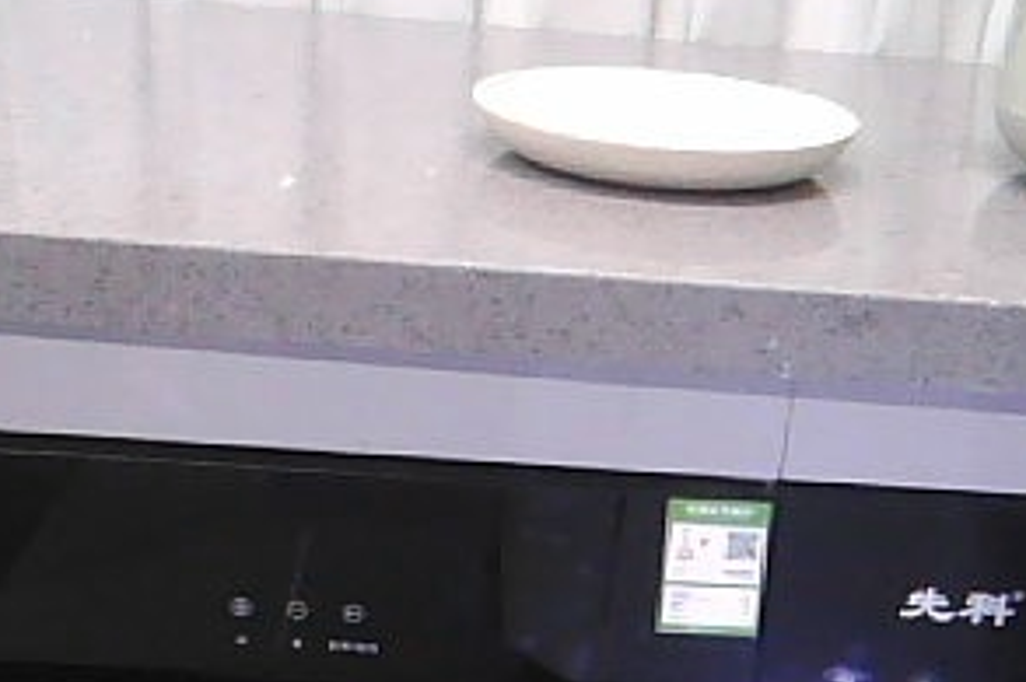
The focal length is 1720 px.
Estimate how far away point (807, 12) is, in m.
1.289
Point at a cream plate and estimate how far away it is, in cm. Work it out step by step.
Position in the image: (691, 152)
Edge pixels: (486, 113), (842, 143)
Size in pixels = sqrt((842 - 486)^2 + (143 - 113)^2) = 357 px
Actual size: about 17.3 cm
Distance = focal length * actual size / size in pixels = 1720 * 17.3 / 357 = 83.4 cm
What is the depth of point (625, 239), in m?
0.748
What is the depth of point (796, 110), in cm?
93.2
